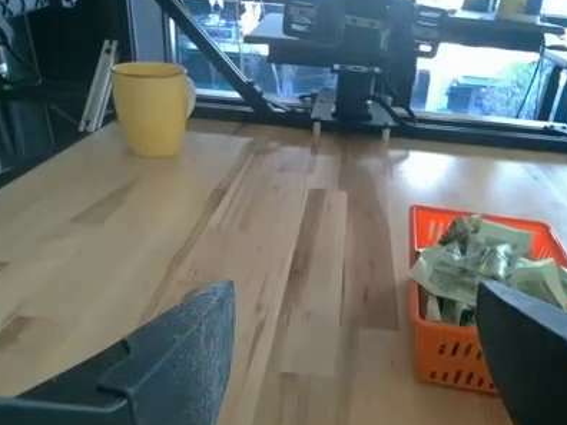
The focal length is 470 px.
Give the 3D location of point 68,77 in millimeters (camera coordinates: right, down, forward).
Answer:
(-367, -230, 824)

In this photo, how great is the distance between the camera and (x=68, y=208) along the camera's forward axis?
1.532 ft

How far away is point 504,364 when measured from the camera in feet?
0.293

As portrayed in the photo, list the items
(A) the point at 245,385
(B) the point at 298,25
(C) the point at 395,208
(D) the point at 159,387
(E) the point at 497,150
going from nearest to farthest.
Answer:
(D) the point at 159,387 → (A) the point at 245,385 → (C) the point at 395,208 → (B) the point at 298,25 → (E) the point at 497,150

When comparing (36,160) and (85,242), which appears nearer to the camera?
(85,242)

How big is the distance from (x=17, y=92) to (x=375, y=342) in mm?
761

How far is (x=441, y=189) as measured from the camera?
1.820ft

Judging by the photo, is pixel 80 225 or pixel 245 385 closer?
pixel 245 385

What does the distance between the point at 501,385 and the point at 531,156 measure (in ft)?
2.281

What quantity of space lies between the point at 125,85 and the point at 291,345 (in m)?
0.386

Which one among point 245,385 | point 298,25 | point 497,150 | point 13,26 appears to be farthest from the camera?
point 13,26

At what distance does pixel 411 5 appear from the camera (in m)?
0.508

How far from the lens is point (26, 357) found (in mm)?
294

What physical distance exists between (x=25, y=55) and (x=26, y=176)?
38.9cm

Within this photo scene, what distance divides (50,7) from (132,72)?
1.106 feet

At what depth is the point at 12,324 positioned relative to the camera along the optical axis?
31.9 centimetres

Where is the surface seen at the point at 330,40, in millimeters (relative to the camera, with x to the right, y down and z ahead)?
(54, -196, 531)

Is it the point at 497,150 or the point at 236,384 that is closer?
the point at 236,384

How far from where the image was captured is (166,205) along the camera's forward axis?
0.480m

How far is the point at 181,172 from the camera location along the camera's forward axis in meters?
0.556

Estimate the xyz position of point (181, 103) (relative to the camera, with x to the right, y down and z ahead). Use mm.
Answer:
(-124, -133, 581)

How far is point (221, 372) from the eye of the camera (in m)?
0.094

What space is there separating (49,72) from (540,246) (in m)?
0.816
